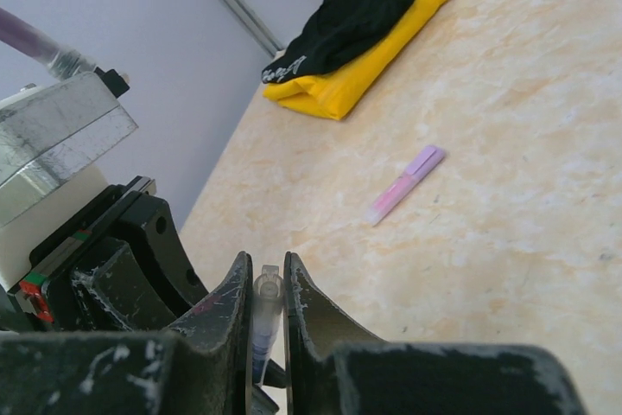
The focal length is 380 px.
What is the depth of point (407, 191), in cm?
43.1
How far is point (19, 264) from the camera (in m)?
0.126
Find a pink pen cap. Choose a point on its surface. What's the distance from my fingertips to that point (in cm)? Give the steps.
Where the fingertips would meet: pixel (272, 261), depth ≈ 14.9 cm
Pink pen cap: pixel (431, 156), depth ≈ 42.4 cm
Forward = object depth - fingertip depth = 42.4 - 14.9 = 27.5 cm
Right of the fingertips ≈ 17.3 cm
Down from the fingertips ≈ -8.2 cm
Distance = sqrt(forward^2 + right^2 + down^2) = sqrt(27.5^2 + 17.3^2 + (-8.2)^2) = 33.5 cm
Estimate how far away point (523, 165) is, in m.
0.363
